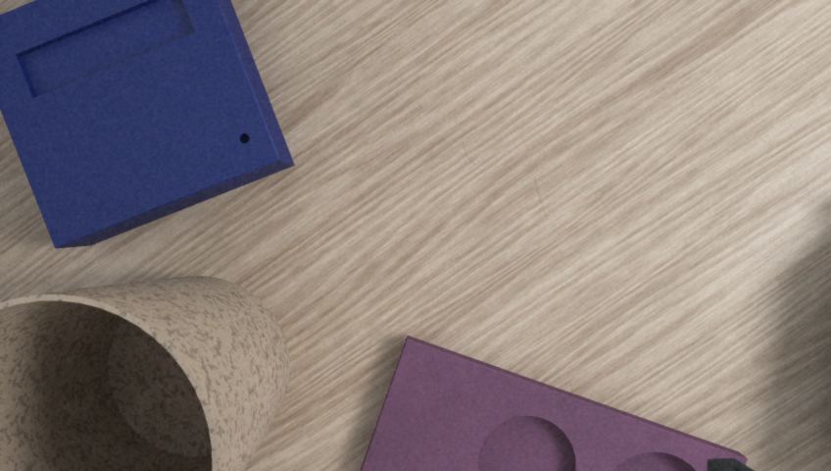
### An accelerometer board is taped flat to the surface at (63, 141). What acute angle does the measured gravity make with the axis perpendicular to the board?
0 deg

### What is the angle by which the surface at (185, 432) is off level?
0 deg

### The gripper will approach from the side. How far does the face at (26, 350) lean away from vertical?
3 deg

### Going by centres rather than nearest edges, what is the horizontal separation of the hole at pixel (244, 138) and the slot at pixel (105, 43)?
68 mm

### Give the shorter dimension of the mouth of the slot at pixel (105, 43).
19 mm

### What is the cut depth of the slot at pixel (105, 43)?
4 mm

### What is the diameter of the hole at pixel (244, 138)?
4 mm

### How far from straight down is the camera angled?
2 deg

